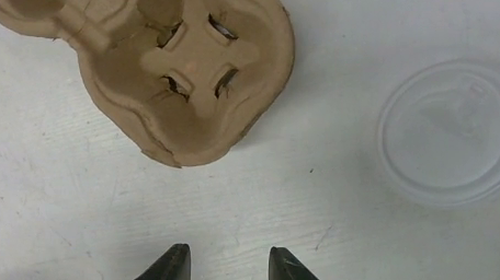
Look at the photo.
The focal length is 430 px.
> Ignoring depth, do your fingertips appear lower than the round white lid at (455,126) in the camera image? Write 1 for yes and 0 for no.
1.
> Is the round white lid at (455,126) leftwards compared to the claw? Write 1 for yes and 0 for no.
0
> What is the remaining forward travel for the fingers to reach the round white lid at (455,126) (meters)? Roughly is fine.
0.13 meters along the approach axis.
